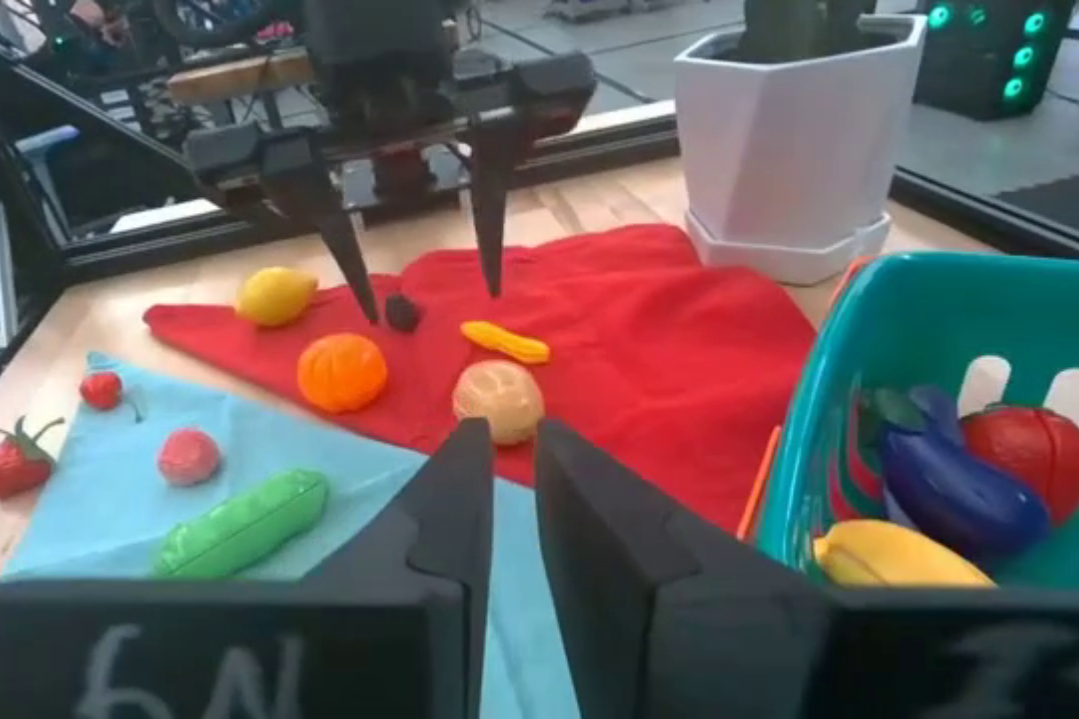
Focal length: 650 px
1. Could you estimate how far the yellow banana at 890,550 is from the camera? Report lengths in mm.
It's roughly 221 mm from the lens.
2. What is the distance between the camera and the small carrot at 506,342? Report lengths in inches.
Close to 15.9 in.
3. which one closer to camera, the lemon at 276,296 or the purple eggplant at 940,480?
The purple eggplant, it seems.
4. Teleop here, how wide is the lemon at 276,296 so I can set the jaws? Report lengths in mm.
It's about 56 mm across.
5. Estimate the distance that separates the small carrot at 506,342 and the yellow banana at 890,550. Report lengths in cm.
I get 23.0 cm.
